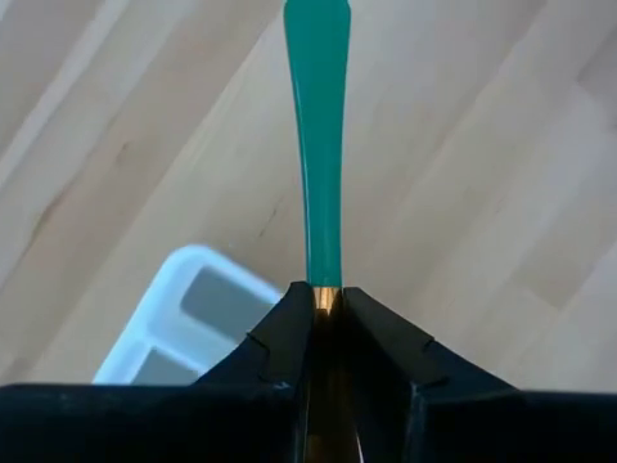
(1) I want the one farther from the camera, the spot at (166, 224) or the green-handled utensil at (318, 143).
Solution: The spot at (166, 224).
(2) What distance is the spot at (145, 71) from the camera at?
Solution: 26.2cm.
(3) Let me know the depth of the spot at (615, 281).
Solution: 31.2cm.
